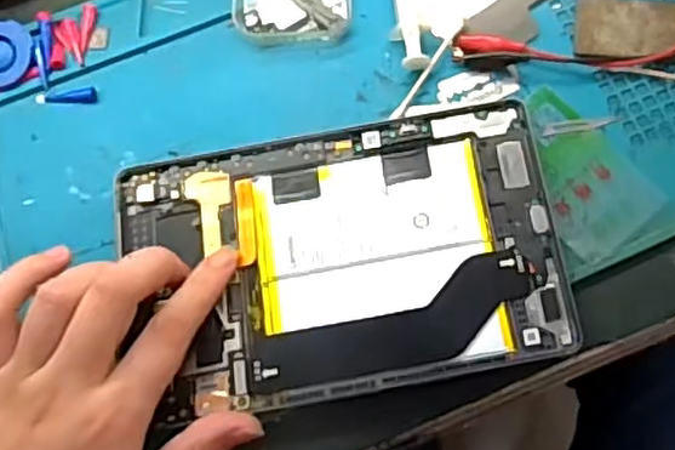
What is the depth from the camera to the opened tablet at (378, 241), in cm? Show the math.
Edges: (117, 244), (540, 165)
True size across the view ~ 20.4 cm
Size in pixels = sqrt((540 - 117)**2 + (244 - 165)**2) = 430 px
Focal length ~ 770 px
Distance = focal length * true size / size in pixels = 770 * 20.4 / 430 = 36.5 cm
